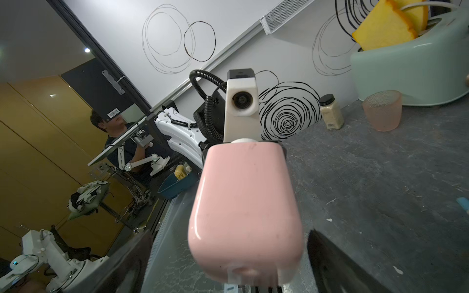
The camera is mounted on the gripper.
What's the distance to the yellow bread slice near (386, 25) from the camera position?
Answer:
40.9 centimetres
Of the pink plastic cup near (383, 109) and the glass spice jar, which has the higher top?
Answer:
the glass spice jar
